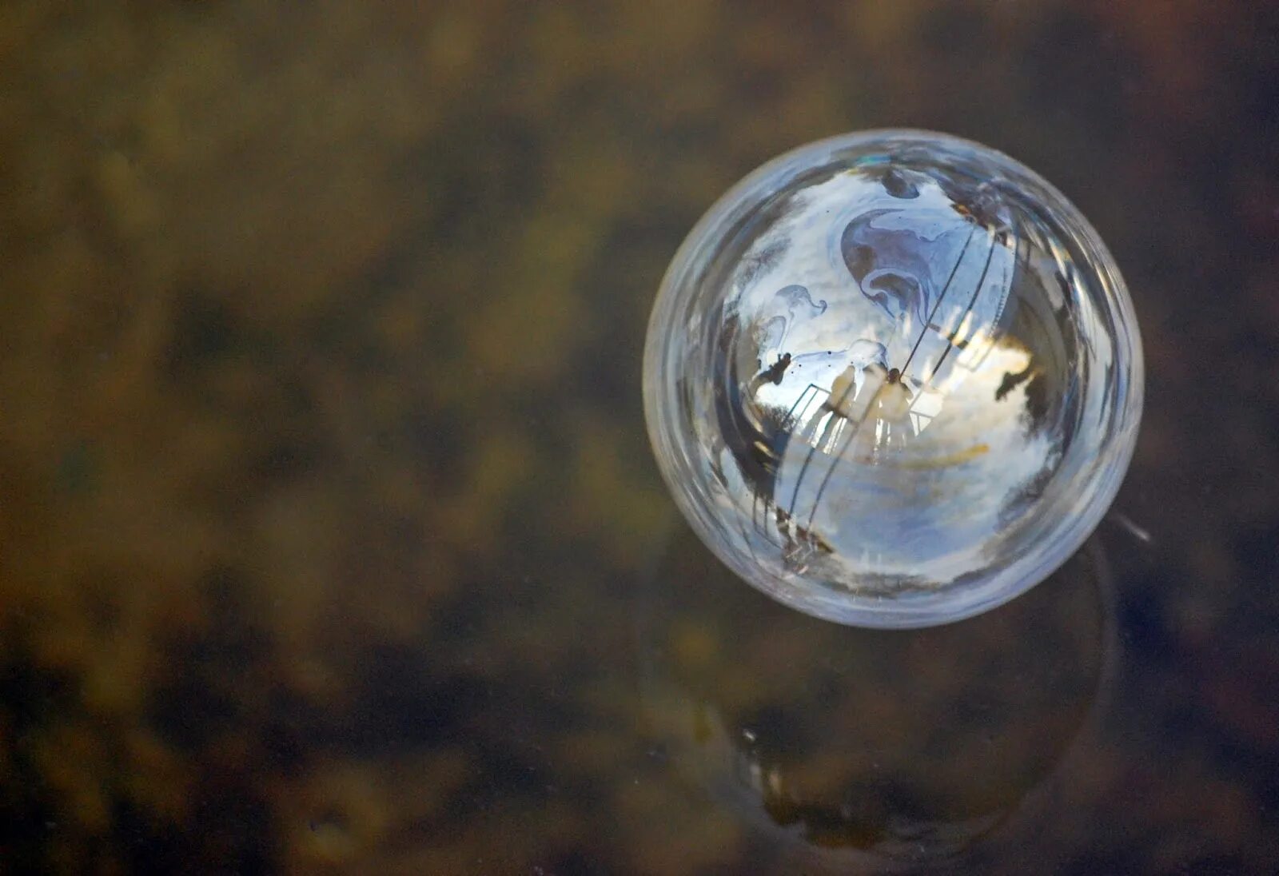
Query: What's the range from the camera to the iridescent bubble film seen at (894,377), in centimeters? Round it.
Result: 15 cm
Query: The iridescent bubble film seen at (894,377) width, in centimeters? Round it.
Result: 4 cm
